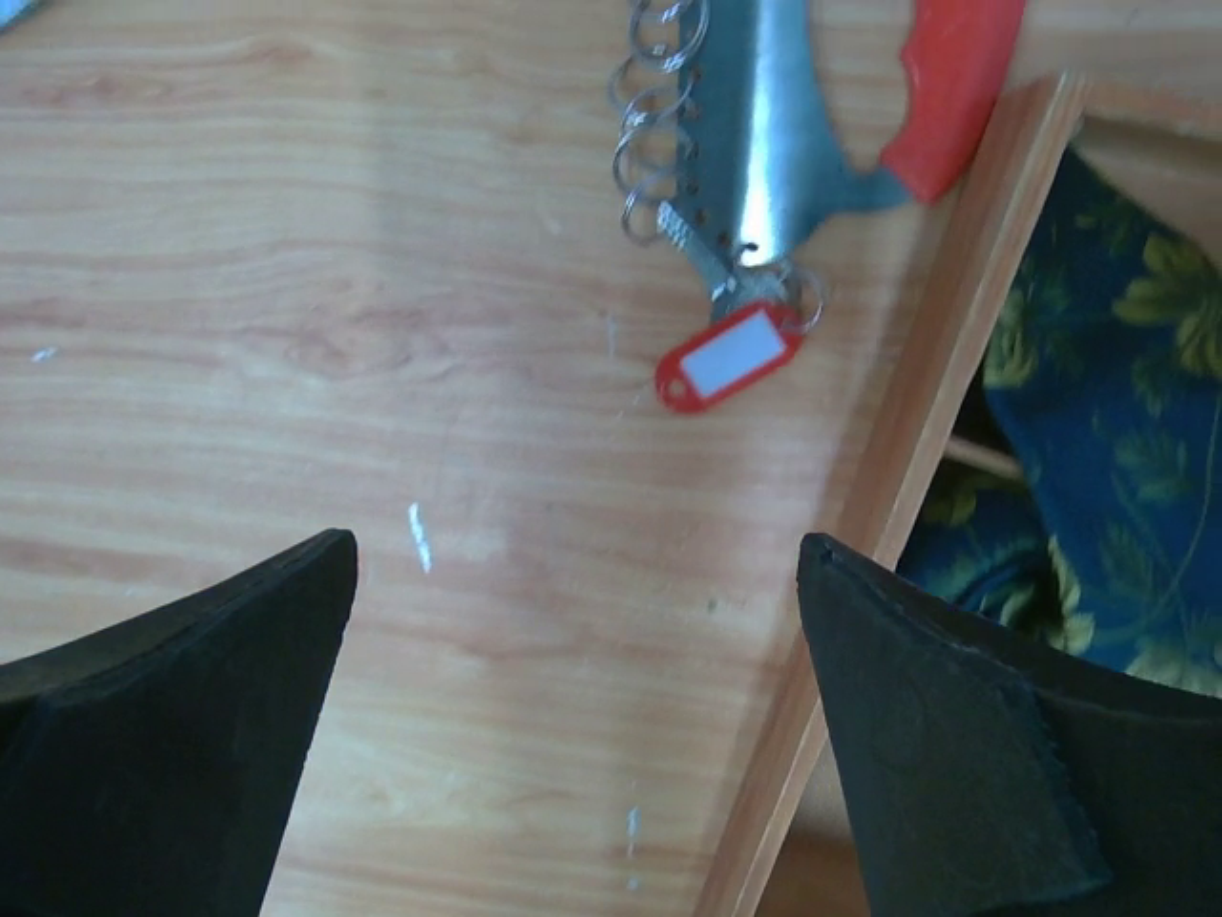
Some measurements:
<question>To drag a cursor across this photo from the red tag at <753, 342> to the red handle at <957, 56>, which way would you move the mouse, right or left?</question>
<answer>right</answer>
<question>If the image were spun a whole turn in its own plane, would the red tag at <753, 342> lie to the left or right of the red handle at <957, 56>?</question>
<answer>left</answer>
